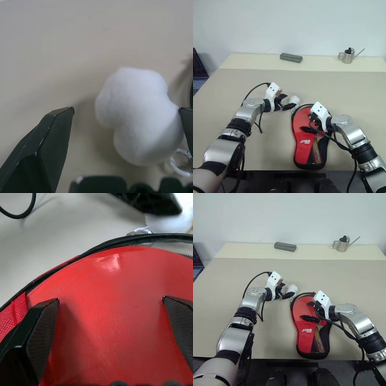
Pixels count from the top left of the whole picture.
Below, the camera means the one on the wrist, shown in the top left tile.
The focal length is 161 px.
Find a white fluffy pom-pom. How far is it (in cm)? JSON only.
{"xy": [140, 122], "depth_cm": 9.1}
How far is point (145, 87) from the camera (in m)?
0.10
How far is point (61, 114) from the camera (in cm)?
8.1
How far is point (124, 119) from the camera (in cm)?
9.6
